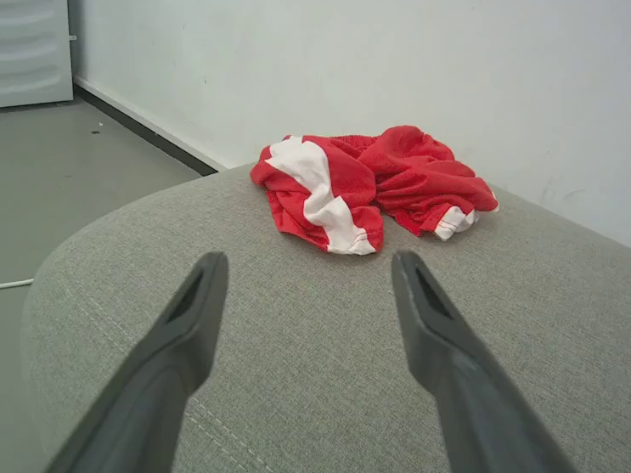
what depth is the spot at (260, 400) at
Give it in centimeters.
24.4
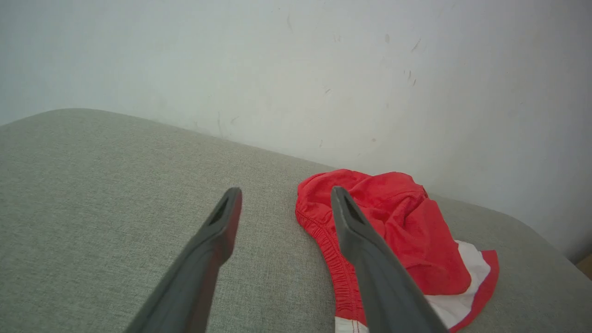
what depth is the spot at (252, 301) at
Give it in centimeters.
19.3
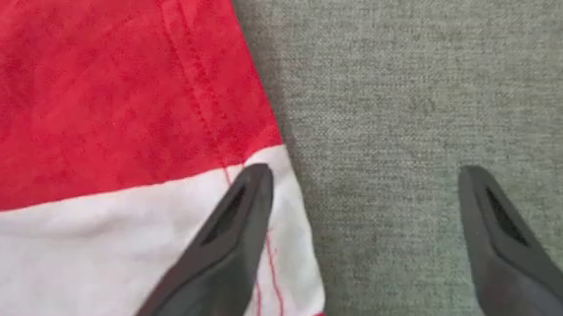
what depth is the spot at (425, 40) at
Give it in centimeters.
13.6
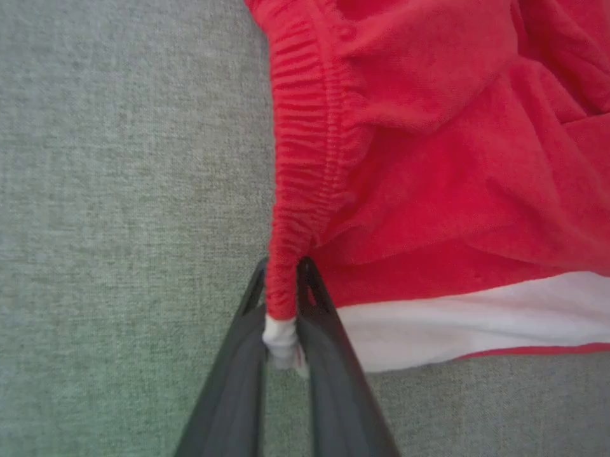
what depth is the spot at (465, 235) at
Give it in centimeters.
12.9
